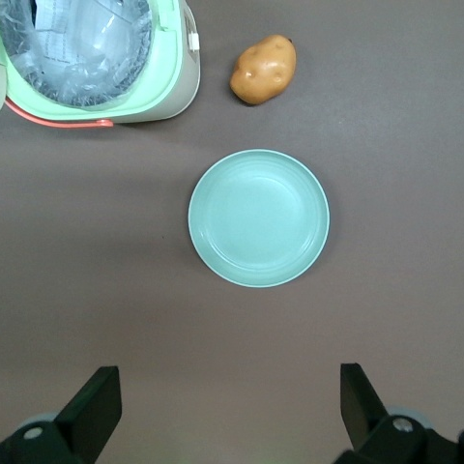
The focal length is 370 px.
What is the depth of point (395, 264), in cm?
55.6
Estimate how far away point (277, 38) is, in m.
0.453
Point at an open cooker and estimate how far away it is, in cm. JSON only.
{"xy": [100, 58], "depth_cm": 34.7}
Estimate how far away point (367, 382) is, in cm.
12.2
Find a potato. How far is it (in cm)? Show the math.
Pixel: (263, 71)
Edge pixels: (231, 90), (295, 52)
Size in pixels = sqrt((295 - 231)^2 + (90 - 52)^2) = 74 px
Physical size ≈ 9.1 cm
Distance = focal length * physical size / size in pixels = 370 * 9.1 / 74 = 45.5 cm
